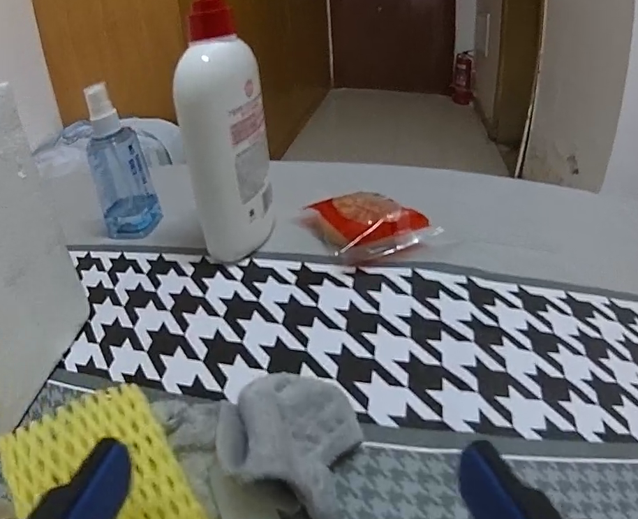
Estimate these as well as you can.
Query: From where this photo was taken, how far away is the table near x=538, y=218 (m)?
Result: The table near x=538, y=218 has a depth from the camera of 0.329 m.
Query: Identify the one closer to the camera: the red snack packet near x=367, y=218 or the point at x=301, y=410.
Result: Comparing how far the red snack packet near x=367, y=218 and the point at x=301, y=410 are from the camera, the nearer is the point at x=301, y=410.
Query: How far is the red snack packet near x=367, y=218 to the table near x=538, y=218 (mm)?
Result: Straight-line distance, the red snack packet near x=367, y=218 to the table near x=538, y=218: 161 mm.
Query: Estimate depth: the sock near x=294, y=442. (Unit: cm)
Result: The z-distance from the camera to the sock near x=294, y=442 is 14.6 cm.
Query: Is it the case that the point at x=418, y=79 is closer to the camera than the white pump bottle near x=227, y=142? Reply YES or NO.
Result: NO
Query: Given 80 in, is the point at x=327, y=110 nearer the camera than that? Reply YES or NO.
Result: NO
